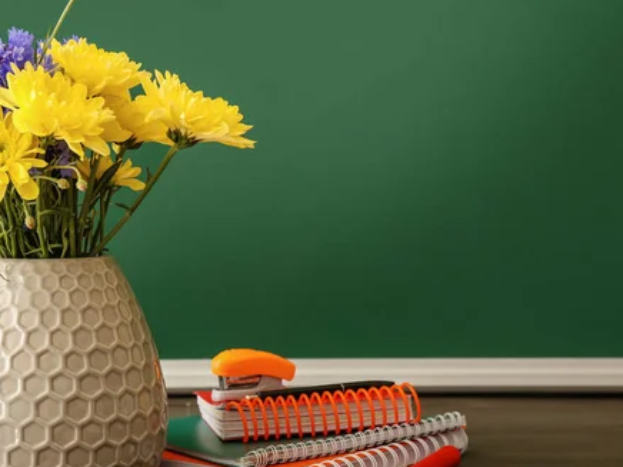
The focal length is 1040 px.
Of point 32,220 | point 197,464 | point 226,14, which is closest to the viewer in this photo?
point 32,220

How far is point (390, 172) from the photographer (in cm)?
175

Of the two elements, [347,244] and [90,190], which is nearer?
[90,190]

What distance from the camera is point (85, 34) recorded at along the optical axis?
1.74 meters

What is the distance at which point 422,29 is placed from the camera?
5.75 ft

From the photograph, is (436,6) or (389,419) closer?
(389,419)

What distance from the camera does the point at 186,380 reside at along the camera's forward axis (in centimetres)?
172

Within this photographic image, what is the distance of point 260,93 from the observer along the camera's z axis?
5.73 feet

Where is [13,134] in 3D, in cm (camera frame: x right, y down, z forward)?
(-26, -9, 90)

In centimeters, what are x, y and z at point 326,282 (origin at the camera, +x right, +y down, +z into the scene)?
(3, 8, 175)

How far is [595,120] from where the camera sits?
1.77 m

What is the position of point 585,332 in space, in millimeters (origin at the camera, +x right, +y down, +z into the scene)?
(462, 167, 1772)

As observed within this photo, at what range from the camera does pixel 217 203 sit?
5.71 feet

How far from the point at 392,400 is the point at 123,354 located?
0.35 metres

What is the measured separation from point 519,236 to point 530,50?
0.31m

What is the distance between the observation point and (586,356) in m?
1.77

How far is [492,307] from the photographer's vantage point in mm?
1761

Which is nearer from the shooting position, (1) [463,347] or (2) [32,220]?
(2) [32,220]

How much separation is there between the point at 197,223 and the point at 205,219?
1 cm

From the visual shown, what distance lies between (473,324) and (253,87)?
0.54 meters

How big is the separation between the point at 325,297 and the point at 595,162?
51cm

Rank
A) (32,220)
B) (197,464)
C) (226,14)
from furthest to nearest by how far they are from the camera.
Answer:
1. (226,14)
2. (197,464)
3. (32,220)

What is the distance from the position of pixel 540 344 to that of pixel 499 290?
12 cm
